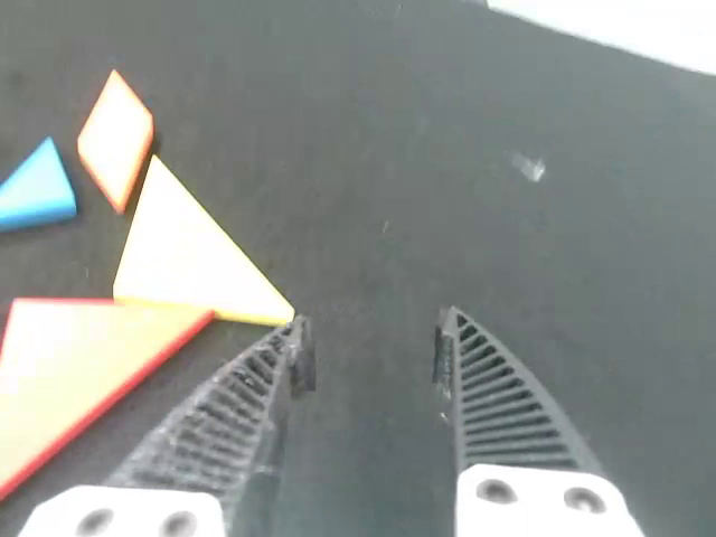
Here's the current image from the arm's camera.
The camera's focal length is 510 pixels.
Looking at point [524, 77] and point [529, 516], the camera sits closer to point [529, 516].
Point [546, 57] is at a depth of 38cm.
From the viewpoint of this photo, point [123, 133] is 23cm away.
When point [491, 518] and point [157, 263] are compared by camera distance, the farther is point [157, 263].
The camera's distance to point [347, 241] comes out to 24cm.
